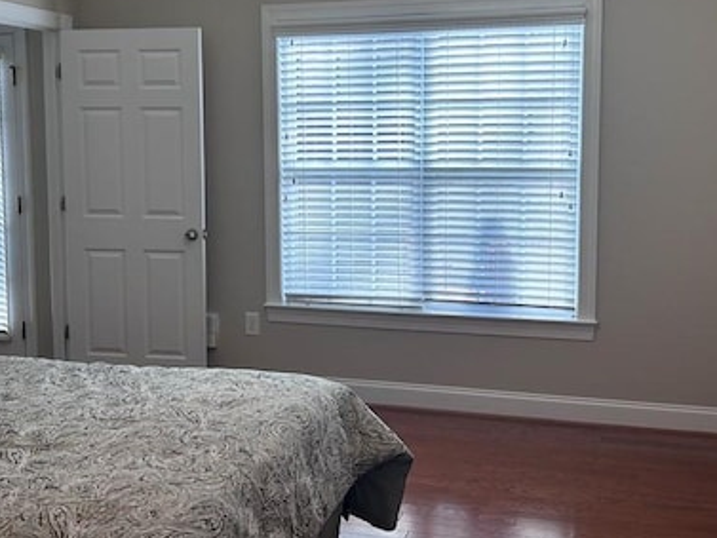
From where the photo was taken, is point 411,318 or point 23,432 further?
point 411,318

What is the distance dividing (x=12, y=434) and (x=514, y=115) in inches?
112

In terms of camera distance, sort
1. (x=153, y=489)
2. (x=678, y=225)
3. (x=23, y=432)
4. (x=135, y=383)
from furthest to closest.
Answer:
(x=678, y=225) > (x=135, y=383) > (x=23, y=432) > (x=153, y=489)

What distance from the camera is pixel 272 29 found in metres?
4.44

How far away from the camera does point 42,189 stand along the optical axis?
15.7 feet

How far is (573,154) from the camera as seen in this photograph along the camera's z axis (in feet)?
13.6

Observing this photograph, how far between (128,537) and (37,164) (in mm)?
3494

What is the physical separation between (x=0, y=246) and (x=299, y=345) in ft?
6.20

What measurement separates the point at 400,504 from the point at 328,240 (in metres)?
1.82

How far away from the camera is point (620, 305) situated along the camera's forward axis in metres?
4.18

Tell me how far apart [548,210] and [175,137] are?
6.59 feet

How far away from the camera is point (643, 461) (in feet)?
12.6

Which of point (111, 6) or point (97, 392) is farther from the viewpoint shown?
point (111, 6)

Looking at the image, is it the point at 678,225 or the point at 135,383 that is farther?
the point at 678,225

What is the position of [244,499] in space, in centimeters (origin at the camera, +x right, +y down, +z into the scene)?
(-28, 56, 209)

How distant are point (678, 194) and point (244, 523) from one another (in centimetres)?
285

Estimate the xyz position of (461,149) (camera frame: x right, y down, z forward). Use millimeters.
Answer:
(531, -623, 4296)

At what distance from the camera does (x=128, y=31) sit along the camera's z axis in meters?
4.44

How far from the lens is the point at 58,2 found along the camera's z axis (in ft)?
14.9

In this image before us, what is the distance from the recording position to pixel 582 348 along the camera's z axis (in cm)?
427

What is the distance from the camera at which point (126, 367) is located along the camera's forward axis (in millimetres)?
2998

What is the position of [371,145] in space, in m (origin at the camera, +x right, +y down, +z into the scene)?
(0.07, -0.66, 4.42)

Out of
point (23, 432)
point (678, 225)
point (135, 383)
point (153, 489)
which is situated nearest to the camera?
point (153, 489)
